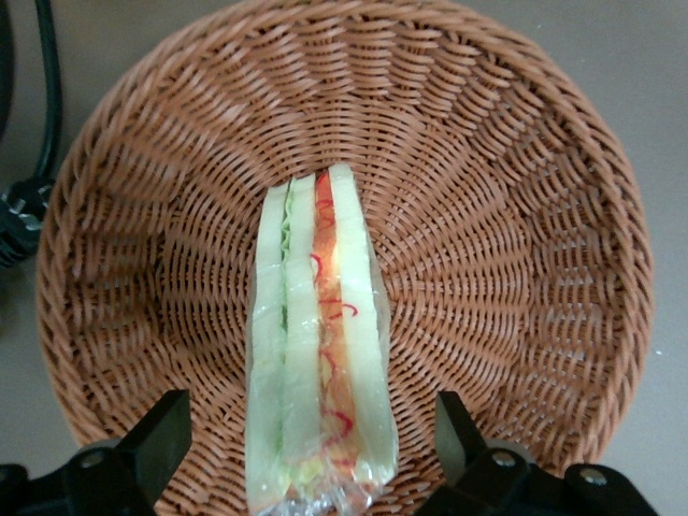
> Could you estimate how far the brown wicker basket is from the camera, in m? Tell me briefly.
0.235 metres or so.
